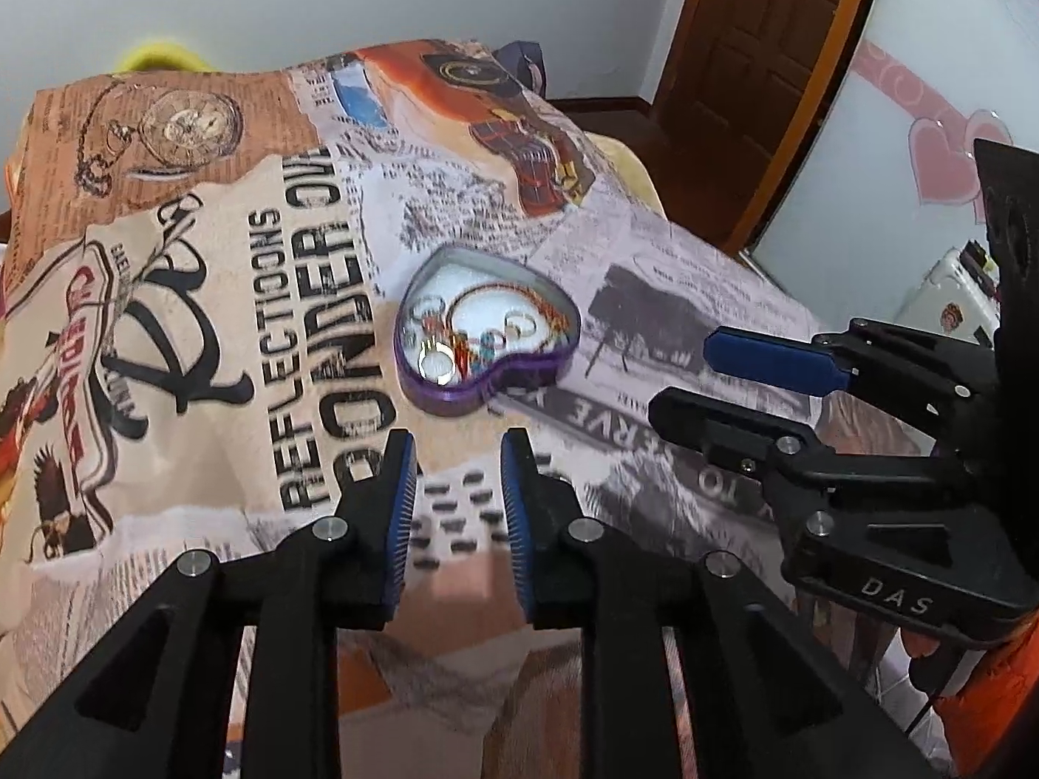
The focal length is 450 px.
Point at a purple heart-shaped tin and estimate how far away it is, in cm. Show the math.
Location: (537, 374)
Endpoints: (397, 313), (566, 366)
Apparent span = sqrt((566 - 397)^2 + (366 - 313)^2) = 177 px
True span: about 9.7 cm
Depth = focal length * true span / apparent span = 450 * 9.7 / 177 = 24.7 cm
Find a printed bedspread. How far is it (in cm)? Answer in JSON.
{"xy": [201, 370], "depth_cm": 22.5}
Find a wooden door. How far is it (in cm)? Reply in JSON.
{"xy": [769, 38], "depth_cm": 120.0}
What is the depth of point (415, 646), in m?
0.14
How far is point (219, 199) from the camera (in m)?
0.30
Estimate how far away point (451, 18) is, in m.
1.27
